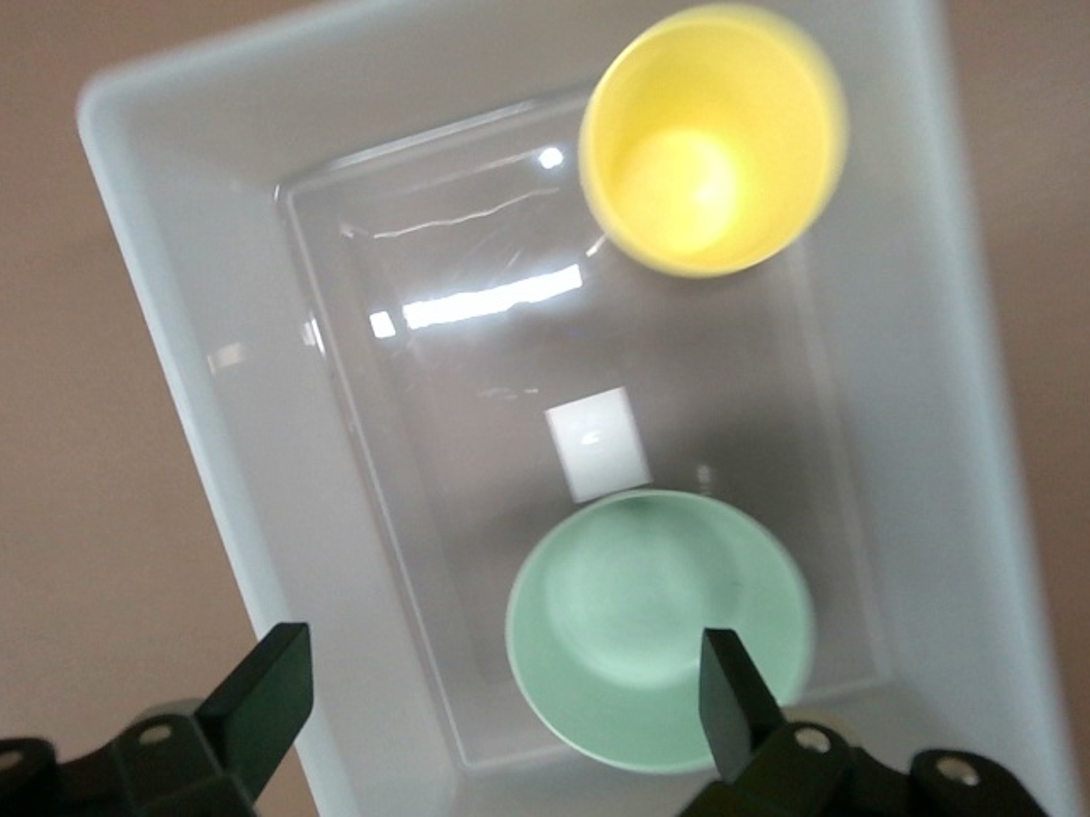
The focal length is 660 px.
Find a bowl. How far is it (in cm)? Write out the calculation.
Pixel: (663, 628)
Edge pixels: (540, 719), (773, 537)
Span in pixels = sqrt((773 - 540)^2 + (719 - 537)^2) = 296 px
Real span ≈ 12.3 cm
Depth = focal length * real span / span in pixels = 660 * 12.3 / 296 = 27.4 cm
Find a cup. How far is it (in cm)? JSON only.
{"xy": [714, 140], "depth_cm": 27.3}
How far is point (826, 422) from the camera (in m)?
0.29
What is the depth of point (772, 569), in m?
0.28
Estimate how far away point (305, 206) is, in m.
0.29
